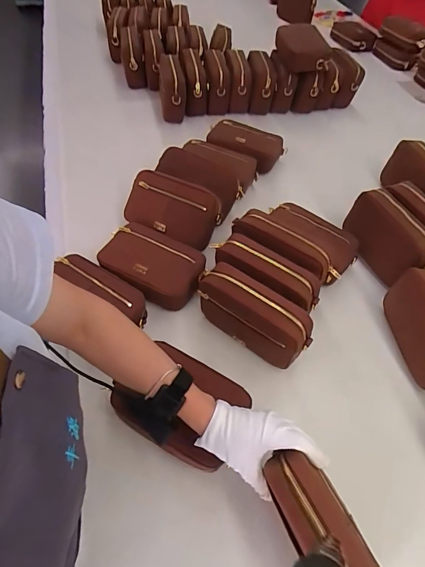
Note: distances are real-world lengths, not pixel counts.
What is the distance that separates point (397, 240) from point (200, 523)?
0.60 metres

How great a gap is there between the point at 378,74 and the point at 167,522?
4.996 ft

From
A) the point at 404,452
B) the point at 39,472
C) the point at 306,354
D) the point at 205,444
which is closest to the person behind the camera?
the point at 39,472

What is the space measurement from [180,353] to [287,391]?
0.19 metres

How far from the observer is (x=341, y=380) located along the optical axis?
1.947 ft

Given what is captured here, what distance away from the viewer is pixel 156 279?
2.156ft

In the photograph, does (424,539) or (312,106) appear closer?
(424,539)

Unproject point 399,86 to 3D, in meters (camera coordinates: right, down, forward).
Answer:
(0.655, -0.689, 1.254)

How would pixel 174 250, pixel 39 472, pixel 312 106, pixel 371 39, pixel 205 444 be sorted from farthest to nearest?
pixel 371 39
pixel 312 106
pixel 174 250
pixel 205 444
pixel 39 472

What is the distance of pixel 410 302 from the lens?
2.079 feet

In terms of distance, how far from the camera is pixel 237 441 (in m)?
0.44

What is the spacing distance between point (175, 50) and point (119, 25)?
0.21m

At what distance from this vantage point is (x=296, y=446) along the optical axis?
1.397 feet

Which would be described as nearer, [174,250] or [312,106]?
[174,250]

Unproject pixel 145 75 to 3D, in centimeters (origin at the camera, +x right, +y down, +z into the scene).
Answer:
(-20.4, -63.0, 108.4)

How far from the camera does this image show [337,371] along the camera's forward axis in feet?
1.97

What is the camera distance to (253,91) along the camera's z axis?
1.04 meters

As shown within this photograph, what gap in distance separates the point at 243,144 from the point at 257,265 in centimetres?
43.1

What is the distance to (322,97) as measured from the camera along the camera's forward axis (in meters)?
1.09

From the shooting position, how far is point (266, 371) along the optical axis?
0.62 metres

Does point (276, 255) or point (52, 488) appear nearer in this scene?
point (52, 488)

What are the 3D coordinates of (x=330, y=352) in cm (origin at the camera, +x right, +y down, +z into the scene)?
(20.5, 12.0, 61.9)

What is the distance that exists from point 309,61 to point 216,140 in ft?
1.21
